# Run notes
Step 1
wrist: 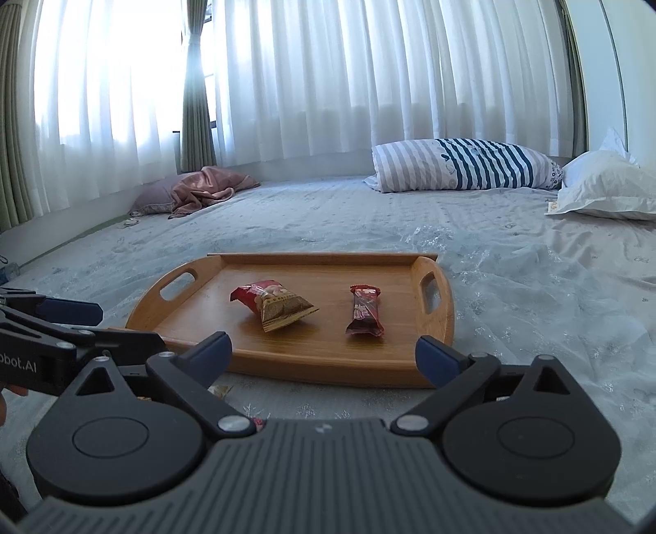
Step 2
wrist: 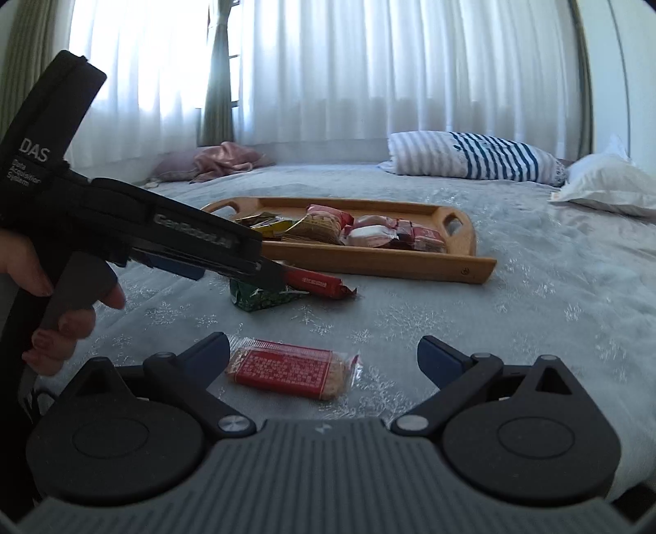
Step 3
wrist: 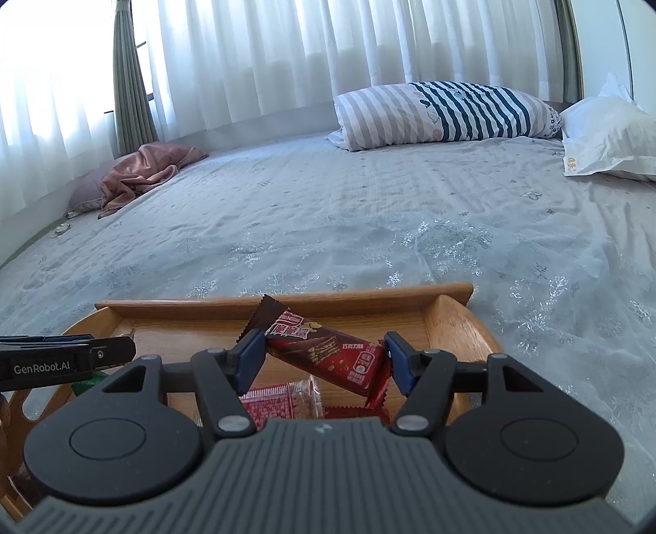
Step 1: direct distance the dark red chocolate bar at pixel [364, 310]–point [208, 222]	777 millimetres
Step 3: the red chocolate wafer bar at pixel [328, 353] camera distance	136 millimetres
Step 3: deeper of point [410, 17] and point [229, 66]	point [229, 66]
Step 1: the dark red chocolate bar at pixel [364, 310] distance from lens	310 millimetres
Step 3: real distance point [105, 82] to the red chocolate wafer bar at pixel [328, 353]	1757 millimetres
